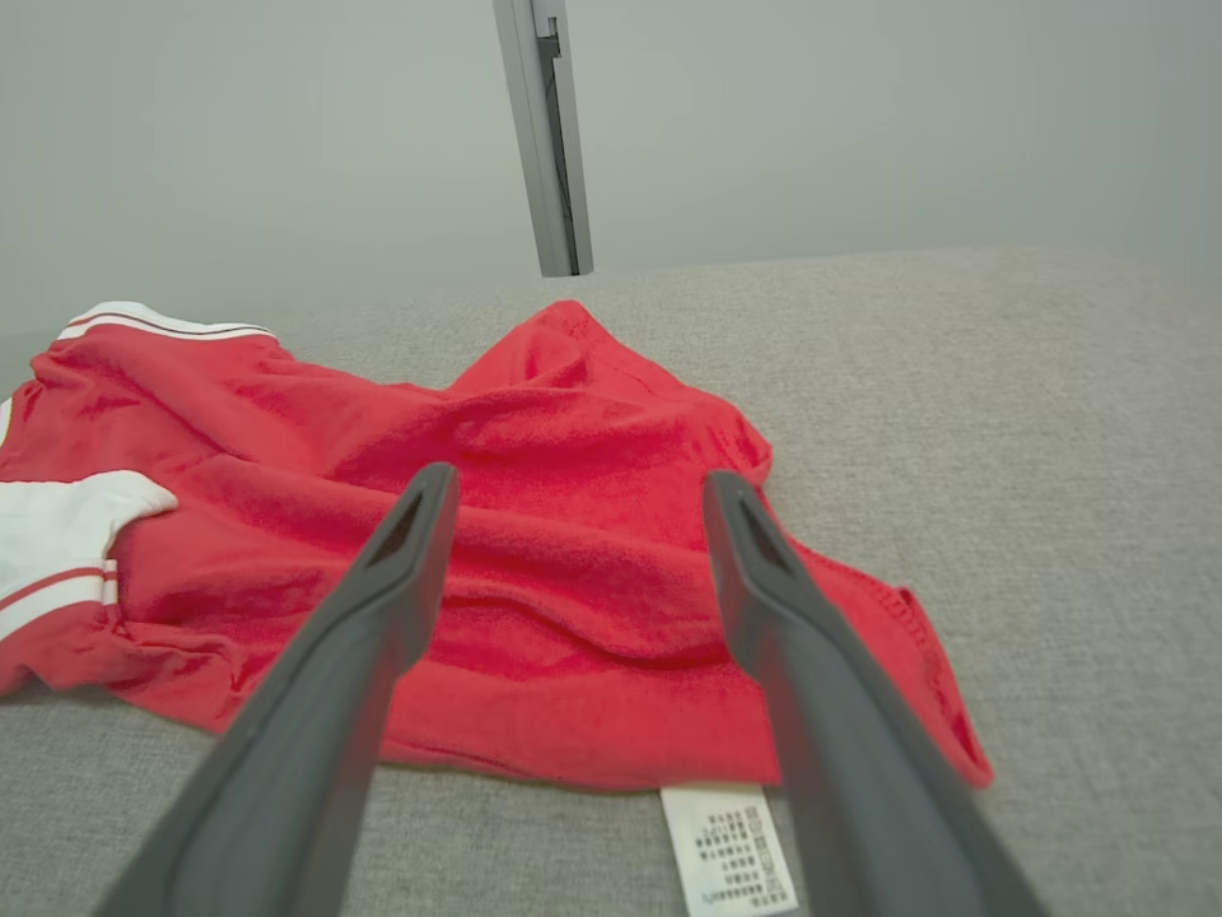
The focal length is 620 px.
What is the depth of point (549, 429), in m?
0.234
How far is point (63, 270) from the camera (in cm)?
79.6
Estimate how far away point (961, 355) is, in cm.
28.9
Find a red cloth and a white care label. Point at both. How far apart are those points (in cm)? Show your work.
Red cloth: at (540, 561), depth ≈ 18.2 cm
White care label: at (728, 846), depth ≈ 14.5 cm
Gap in the image plane ≈ 7.7 cm
Depth gap = 18.2 - 14.5 = 3.7 cm
Total distance = √(gap in the image plane² + depth gap²) = √(7.7² + 3.7²) = 8.5 cm
